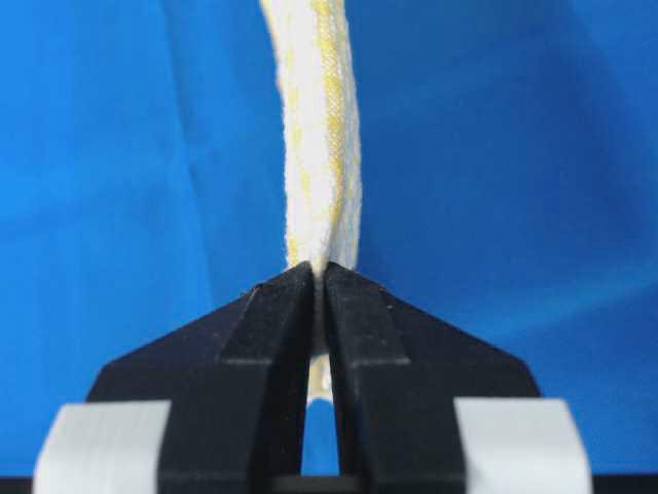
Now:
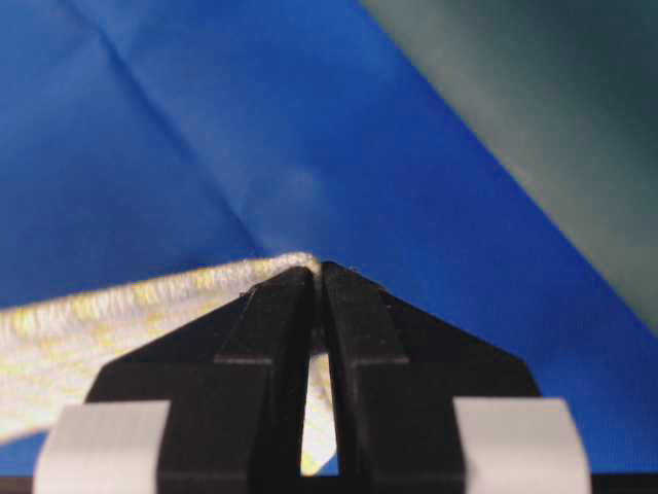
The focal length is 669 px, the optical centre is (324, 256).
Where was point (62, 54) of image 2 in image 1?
out of view
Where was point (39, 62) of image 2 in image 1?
out of view
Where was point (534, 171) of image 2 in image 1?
out of view
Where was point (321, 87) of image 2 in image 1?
out of view
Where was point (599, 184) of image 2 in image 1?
out of view
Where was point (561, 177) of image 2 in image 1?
out of view
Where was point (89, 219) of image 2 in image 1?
out of view
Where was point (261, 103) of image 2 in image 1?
out of view
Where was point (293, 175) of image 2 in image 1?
out of view
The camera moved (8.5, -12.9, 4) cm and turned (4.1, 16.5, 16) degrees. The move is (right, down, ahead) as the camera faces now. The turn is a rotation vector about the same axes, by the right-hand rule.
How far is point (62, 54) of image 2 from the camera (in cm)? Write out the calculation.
Same point in image 1: out of view, so can't triangulate
Estimated depth ~ 38.9 cm
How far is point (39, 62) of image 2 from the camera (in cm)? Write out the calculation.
Same point in image 1: out of view, so can't triangulate
Estimated depth ~ 38.7 cm
